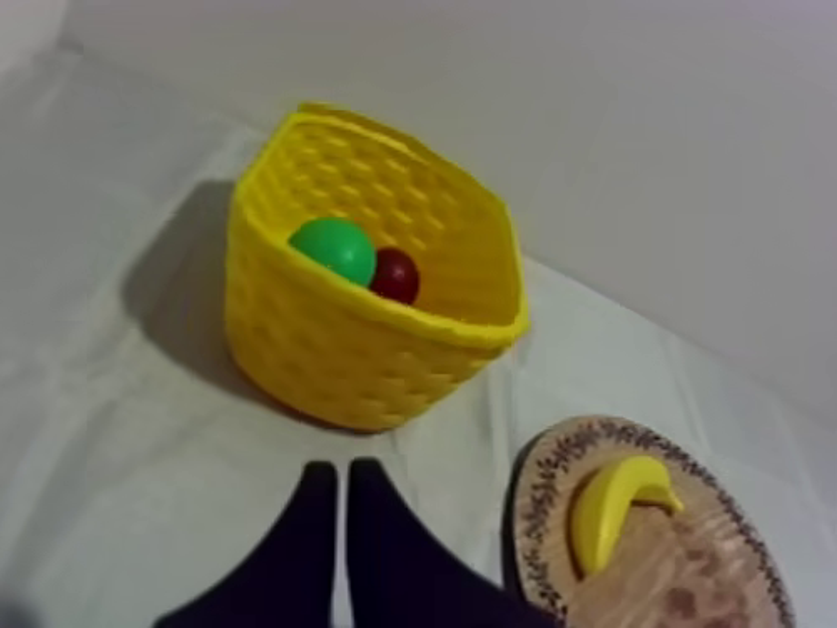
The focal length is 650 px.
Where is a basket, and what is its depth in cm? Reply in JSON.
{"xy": [356, 356], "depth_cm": 35.9}
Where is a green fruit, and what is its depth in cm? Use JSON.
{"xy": [329, 238], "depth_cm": 41.2}
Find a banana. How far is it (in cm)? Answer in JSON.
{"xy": [629, 480], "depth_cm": 43.6}
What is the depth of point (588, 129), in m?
0.649
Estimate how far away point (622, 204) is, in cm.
68.7
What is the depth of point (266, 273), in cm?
34.5
